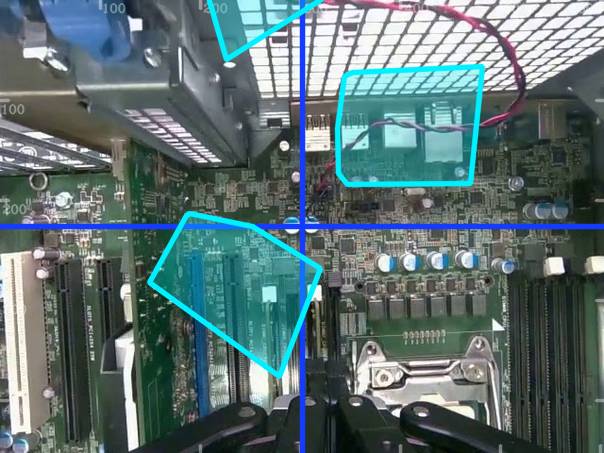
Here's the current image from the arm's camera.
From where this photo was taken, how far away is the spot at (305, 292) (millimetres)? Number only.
183

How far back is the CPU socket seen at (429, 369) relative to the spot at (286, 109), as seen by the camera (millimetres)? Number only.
28

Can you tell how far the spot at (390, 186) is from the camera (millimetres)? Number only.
189

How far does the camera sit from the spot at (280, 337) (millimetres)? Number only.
187

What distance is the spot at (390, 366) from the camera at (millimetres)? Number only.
187

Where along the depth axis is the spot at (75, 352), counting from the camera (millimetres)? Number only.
182

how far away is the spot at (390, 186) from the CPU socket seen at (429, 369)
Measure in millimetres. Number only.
94

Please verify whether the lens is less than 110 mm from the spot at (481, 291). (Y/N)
N

